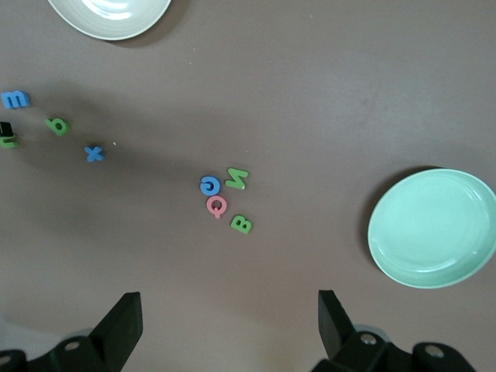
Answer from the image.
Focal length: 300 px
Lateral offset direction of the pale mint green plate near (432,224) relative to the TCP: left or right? Right.
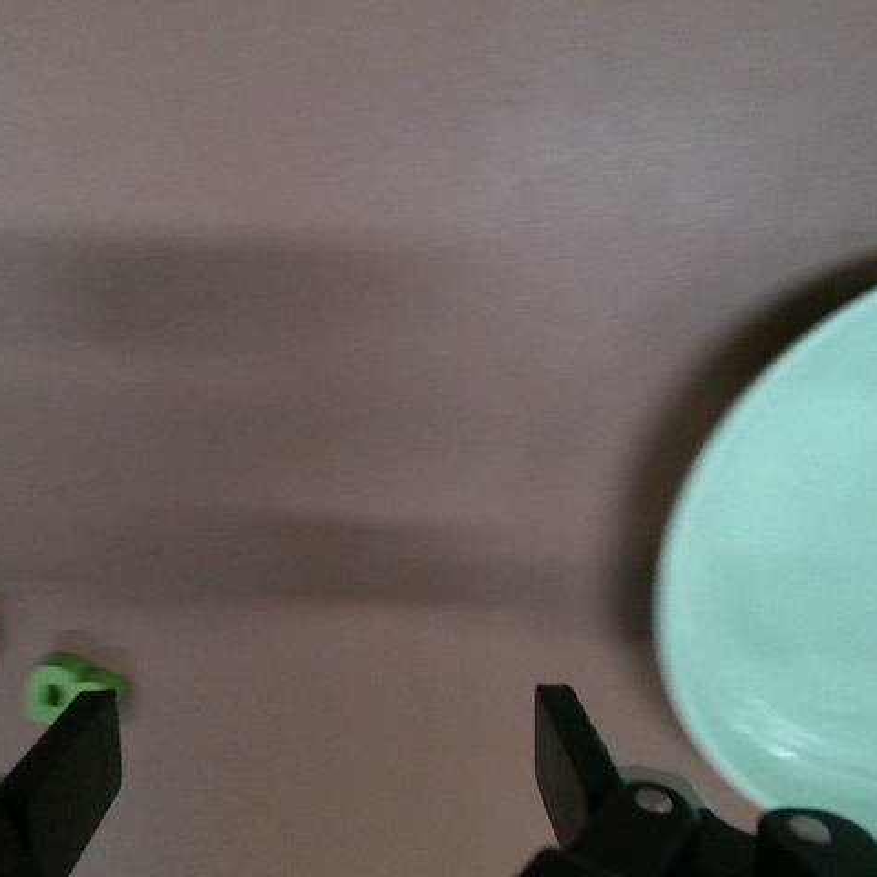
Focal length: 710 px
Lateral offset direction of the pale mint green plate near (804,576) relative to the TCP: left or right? Right.
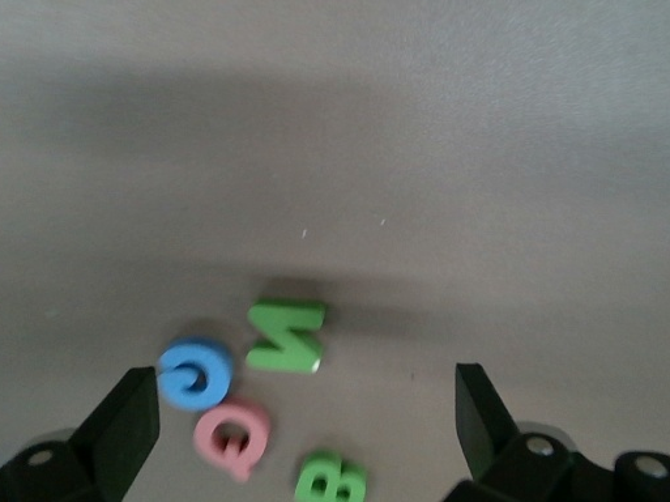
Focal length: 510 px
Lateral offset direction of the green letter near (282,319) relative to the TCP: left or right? Left.
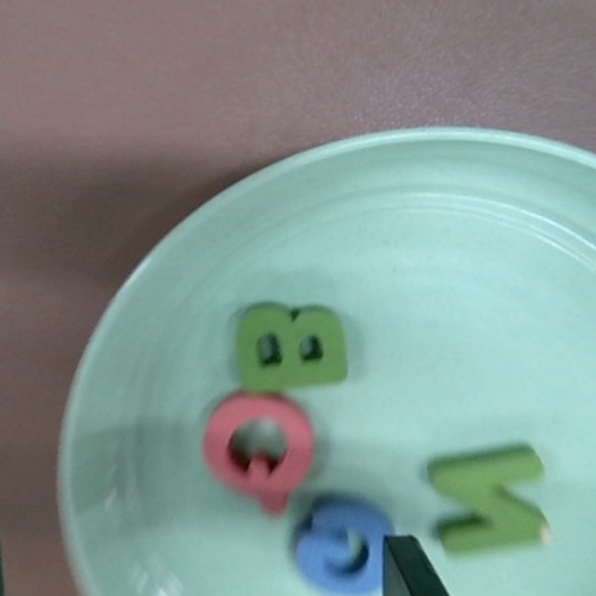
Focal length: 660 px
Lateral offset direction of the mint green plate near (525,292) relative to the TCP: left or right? Right.
